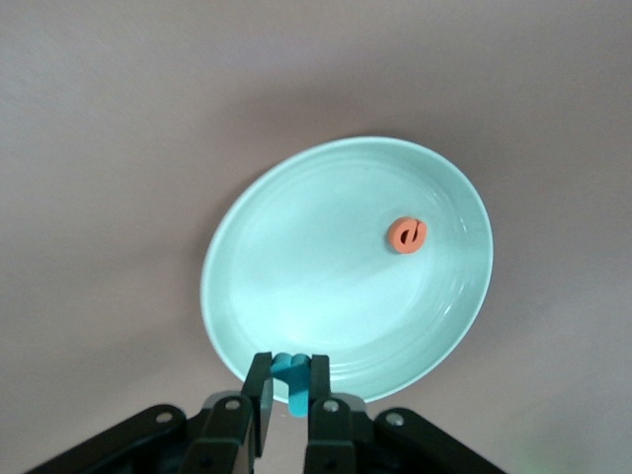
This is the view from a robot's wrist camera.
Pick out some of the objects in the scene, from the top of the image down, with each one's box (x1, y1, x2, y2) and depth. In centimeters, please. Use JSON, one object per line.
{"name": "light turquoise plate", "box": [201, 137, 493, 401], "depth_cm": 25.9}
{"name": "orange round piece", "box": [387, 217, 428, 254], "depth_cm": 26.4}

